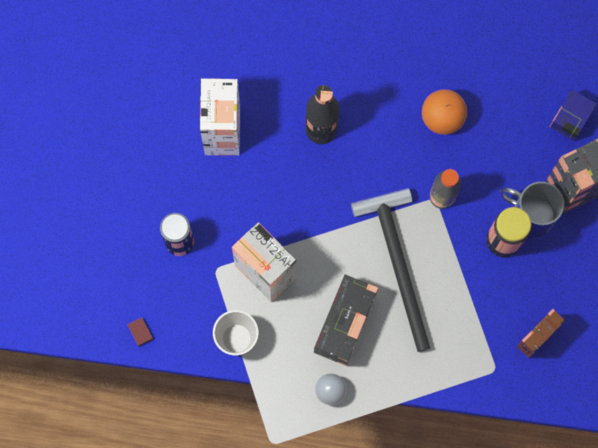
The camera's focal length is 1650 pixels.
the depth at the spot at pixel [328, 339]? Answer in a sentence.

The range from the camera to the spot at pixel [328, 339] is 9.7 feet.

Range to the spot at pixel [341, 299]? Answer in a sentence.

The image puts the spot at pixel [341, 299] at a depth of 9.7 feet.

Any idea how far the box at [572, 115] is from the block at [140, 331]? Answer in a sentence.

The actual distance between the box at [572, 115] and the block at [140, 331] is close to 2.9 feet.

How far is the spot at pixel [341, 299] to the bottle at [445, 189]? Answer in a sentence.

Measured in 3D, the distance from the spot at pixel [341, 299] to the bottle at [445, 189] is 0.9 feet.

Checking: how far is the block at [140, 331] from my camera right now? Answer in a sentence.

The image puts the block at [140, 331] at a depth of 9.9 feet.

